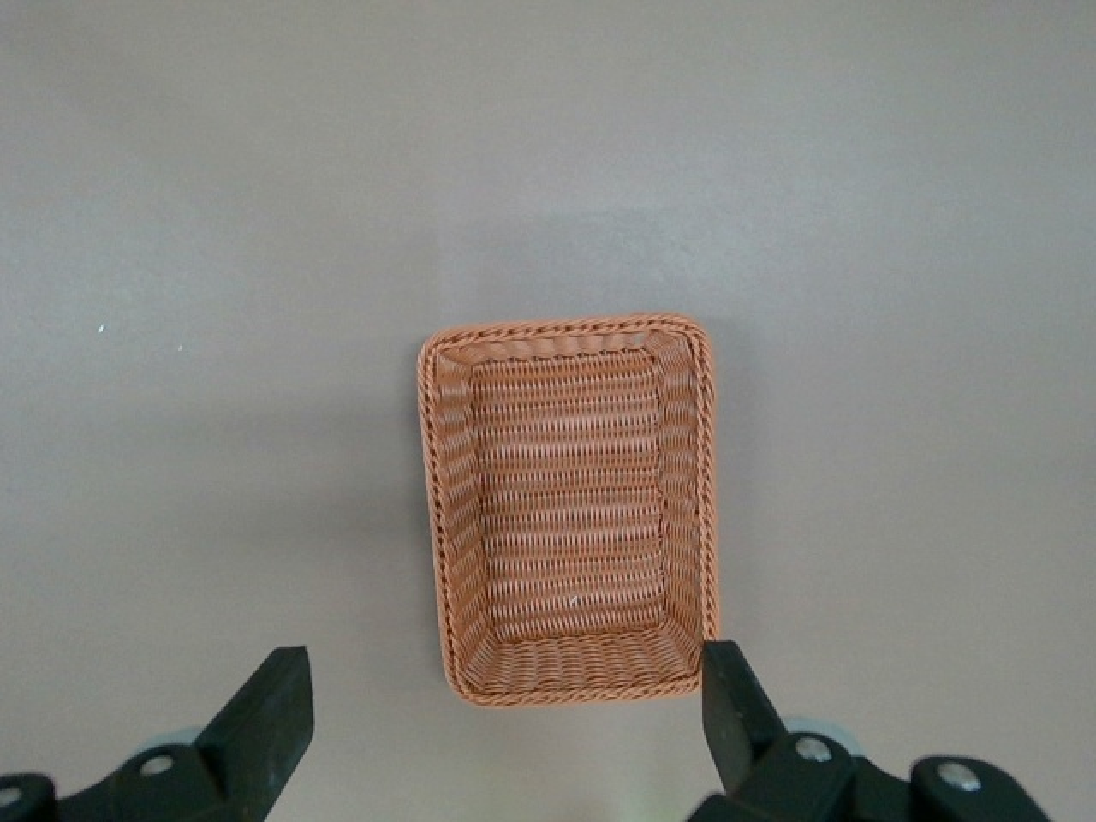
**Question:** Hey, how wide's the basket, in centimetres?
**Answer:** approx. 23.9 centimetres

